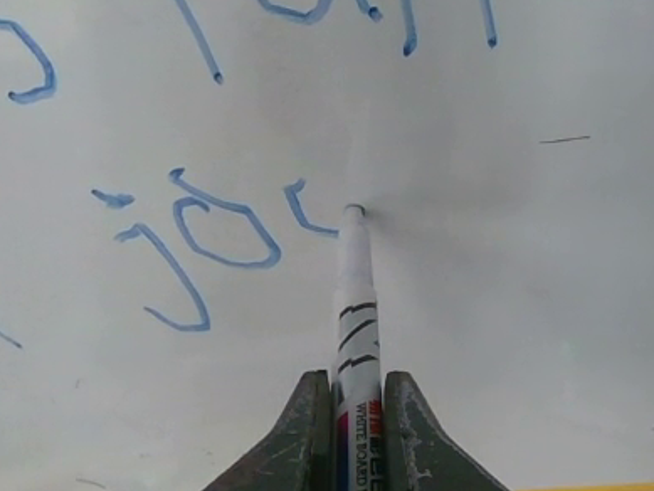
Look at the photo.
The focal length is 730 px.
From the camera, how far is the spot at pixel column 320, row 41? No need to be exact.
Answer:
roughly 15 cm
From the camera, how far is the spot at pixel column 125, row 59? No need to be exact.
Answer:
roughly 16 cm
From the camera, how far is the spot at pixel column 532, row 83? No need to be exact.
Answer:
roughly 15 cm
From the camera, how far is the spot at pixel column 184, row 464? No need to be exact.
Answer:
roughly 29 cm
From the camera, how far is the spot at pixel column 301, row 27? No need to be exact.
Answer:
roughly 15 cm
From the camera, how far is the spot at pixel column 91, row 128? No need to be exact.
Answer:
roughly 18 cm
